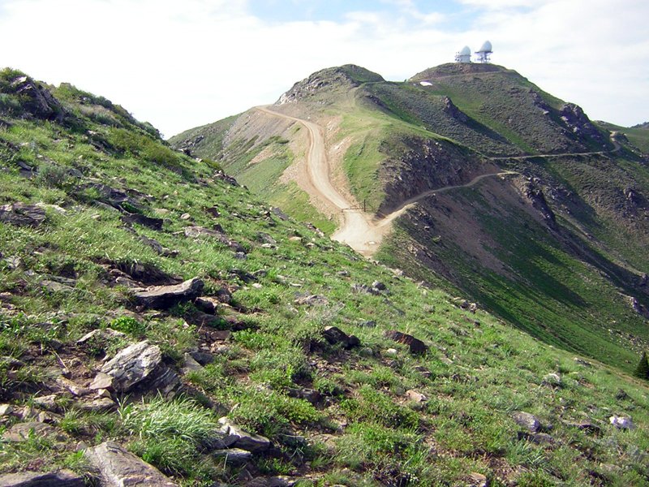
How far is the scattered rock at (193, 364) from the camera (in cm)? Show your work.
Opposite edges: (186, 352), (186, 373)
Real size ≈ 26.4 cm
Size in the image = 373 - 352 = 21 px
Focal length ≈ 470 px
Distance = focal length * real size / size in the image = 470 * 26.4 / 21 = 590.9 cm
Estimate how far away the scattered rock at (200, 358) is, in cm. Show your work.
Opposite edges: (189, 354), (214, 359)
Real size ≈ 33.6 cm
Size in the image = sqrt((214 - 189)^2 + (359 - 354)^2) = 25 px
Distance = focal length * real size / size in the image = 470 * 33.6 / 25 = 631.7 cm
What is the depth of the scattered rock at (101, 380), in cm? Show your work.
Opposite edges: (89, 383), (113, 383)
Real size ≈ 25.4 cm
Size in the image = 113 - 89 = 24 px
Distance = focal length * real size / size in the image = 470 * 25.4 / 24 = 497.4 cm
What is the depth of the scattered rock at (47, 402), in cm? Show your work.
Opposite edges: (32, 402), (57, 402)
Real size ≈ 24.4 cm
Size in the image = 57 - 32 = 25 px
Distance = focal length * real size / size in the image = 470 * 24.4 / 25 = 458.7 cm
